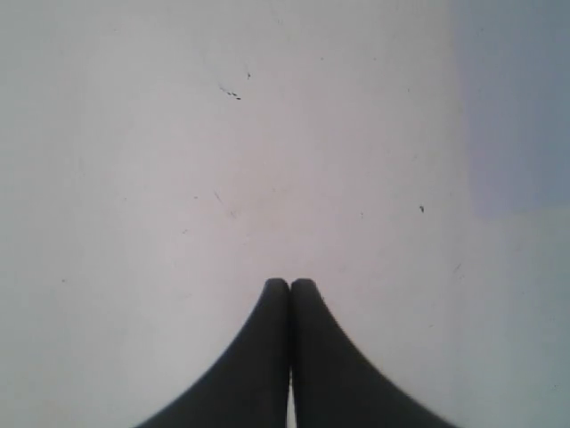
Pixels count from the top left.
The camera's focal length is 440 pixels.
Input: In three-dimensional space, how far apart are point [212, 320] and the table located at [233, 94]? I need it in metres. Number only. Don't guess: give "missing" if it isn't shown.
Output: 0.163
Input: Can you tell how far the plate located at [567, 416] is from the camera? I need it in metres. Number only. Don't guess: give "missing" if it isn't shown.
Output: missing
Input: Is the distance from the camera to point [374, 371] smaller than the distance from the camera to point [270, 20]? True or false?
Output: true
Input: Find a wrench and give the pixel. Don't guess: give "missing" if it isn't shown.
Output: missing
